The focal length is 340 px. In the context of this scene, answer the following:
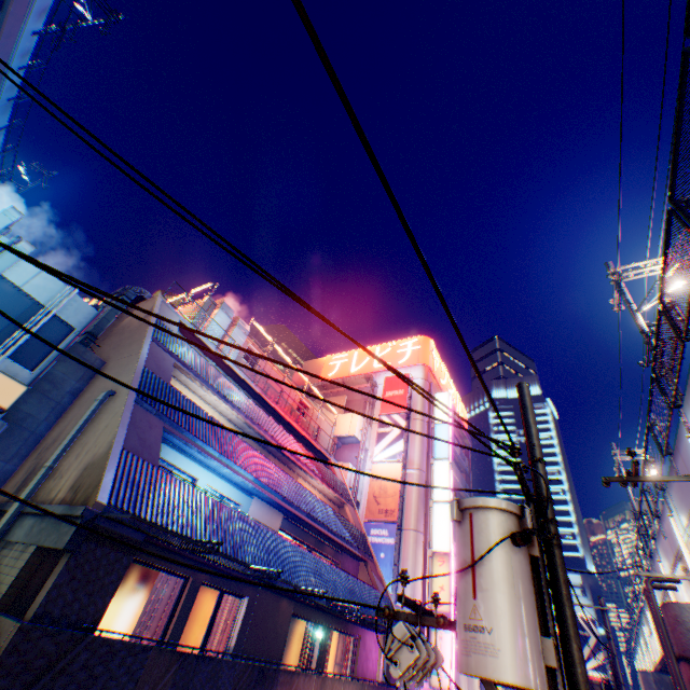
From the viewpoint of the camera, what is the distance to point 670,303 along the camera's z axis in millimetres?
7531

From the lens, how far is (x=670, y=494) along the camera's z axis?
10.6 m

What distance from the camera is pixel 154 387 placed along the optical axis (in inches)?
456

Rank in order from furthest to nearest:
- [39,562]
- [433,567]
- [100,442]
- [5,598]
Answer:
1. [433,567]
2. [100,442]
3. [39,562]
4. [5,598]

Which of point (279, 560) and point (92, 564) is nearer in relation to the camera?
point (92, 564)

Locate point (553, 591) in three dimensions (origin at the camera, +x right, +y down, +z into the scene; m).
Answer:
(2.40, 2.84, 3.97)

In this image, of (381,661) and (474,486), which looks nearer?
(381,661)

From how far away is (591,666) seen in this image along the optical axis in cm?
3369

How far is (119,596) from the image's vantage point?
28.7 ft

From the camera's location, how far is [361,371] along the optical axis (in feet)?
124

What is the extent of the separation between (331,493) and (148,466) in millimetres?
14789

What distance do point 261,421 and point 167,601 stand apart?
357 inches

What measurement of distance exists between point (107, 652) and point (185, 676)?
2257mm

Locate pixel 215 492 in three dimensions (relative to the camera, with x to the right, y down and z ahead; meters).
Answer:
(-5.20, 5.89, 13.80)

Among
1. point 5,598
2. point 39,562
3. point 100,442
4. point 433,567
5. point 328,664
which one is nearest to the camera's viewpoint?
point 5,598

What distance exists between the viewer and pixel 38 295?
947 cm

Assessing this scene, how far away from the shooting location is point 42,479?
869cm

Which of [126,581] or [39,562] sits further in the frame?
[126,581]

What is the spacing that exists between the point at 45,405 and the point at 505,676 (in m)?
13.8

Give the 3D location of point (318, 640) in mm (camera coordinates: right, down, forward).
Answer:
(-1115, 12492, 14562)

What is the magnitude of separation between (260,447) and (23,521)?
11.2m

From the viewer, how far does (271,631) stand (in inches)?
476

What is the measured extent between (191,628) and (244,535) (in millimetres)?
2737
